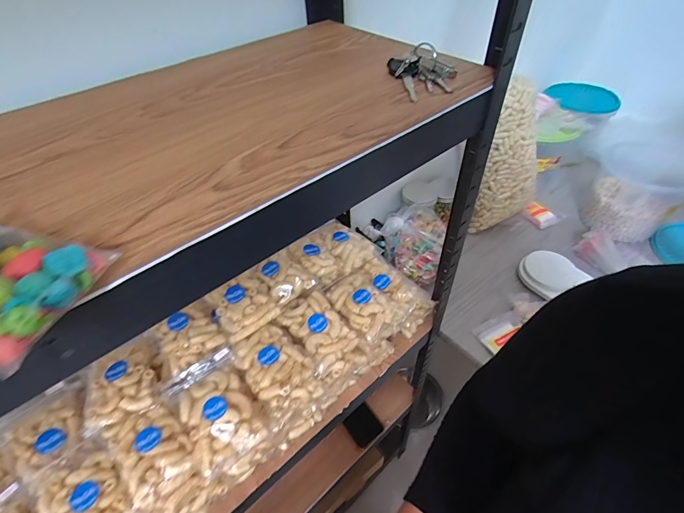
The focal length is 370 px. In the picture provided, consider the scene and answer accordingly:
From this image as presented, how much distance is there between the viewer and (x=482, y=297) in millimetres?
861

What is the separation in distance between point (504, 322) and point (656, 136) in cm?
75.7

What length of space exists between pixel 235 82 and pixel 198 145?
12.1 centimetres

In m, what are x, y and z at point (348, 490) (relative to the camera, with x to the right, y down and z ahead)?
(0.020, 0.675, 1.060)

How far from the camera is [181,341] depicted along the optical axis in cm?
52.0

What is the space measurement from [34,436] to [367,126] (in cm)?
54.5

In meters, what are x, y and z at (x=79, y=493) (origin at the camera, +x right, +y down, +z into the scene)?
(-0.299, 0.271, 0.419)

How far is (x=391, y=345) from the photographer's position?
0.65 meters

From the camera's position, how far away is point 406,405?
0.96 meters

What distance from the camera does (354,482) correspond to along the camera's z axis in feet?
3.48

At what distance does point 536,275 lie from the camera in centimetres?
85.4

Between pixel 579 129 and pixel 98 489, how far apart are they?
131.0 cm

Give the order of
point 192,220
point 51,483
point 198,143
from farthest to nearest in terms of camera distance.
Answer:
point 51,483 > point 198,143 > point 192,220

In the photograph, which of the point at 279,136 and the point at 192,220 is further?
the point at 279,136

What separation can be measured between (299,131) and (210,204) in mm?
106

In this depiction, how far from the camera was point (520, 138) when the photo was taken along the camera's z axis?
2.912ft

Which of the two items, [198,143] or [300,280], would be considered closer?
[198,143]

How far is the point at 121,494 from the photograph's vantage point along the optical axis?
42.5 centimetres

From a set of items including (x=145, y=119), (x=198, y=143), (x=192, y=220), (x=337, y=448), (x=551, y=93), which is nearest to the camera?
(x=192, y=220)

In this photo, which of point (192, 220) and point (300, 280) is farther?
point (300, 280)

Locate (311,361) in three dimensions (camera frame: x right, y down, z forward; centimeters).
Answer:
(-4.2, 14.6, 51.3)

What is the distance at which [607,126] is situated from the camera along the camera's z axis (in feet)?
3.56

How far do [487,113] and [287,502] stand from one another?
878 mm
